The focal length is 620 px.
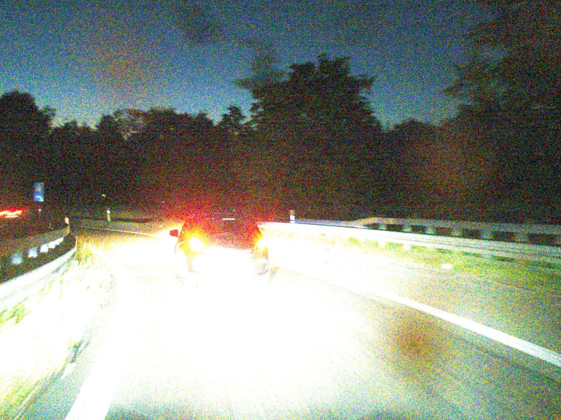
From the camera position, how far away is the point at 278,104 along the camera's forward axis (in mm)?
32593

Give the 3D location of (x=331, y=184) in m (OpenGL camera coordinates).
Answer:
(2.60, 1.25, -31.52)

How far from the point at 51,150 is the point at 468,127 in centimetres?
4131

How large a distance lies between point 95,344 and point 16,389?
3.24 metres

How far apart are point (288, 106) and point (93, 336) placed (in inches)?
960

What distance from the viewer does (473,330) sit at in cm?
852

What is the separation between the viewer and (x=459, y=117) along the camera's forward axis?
64.5m

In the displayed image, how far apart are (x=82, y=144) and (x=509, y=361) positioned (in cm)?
5908

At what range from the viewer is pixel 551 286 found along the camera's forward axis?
1189 centimetres

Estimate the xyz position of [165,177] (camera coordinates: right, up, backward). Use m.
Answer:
(-9.17, 2.48, -48.62)

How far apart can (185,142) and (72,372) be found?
131 feet

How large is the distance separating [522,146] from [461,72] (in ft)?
11.2

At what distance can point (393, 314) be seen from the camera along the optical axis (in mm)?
9866

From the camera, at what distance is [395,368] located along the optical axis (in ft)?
21.9

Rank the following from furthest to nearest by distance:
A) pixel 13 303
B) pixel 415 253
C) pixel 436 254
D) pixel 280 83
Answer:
pixel 280 83 → pixel 415 253 → pixel 436 254 → pixel 13 303

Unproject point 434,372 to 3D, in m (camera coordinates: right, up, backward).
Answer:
(1.58, -1.60, -6.41)

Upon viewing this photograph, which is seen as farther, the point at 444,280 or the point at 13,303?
the point at 444,280

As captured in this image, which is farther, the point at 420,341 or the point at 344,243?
the point at 344,243

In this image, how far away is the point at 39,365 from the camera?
19.7ft

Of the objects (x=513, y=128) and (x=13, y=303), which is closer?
(x=13, y=303)

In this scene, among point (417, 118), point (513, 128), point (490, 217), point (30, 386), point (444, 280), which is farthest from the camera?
point (417, 118)

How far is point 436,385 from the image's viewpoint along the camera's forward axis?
6064mm

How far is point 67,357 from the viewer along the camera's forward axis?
260 inches
